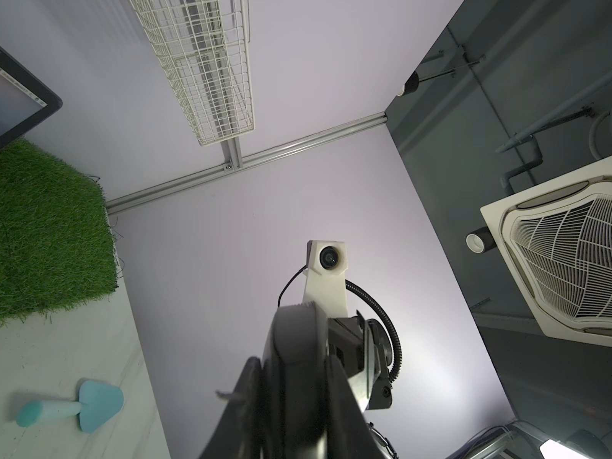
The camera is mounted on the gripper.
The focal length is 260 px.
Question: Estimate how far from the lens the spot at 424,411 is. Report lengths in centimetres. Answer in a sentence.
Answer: In camera coordinates, the spot at 424,411 has a depth of 80.3 centimetres.

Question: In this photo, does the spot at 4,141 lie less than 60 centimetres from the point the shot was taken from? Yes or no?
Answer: yes

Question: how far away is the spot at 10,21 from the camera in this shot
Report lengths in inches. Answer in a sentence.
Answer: From the viewpoint of this photo, the spot at 10,21 is 11.4 inches away.

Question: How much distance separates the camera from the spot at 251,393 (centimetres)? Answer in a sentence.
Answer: From where the picture was taken, the spot at 251,393 is about 7.7 centimetres away.

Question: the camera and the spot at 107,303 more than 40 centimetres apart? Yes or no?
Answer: yes

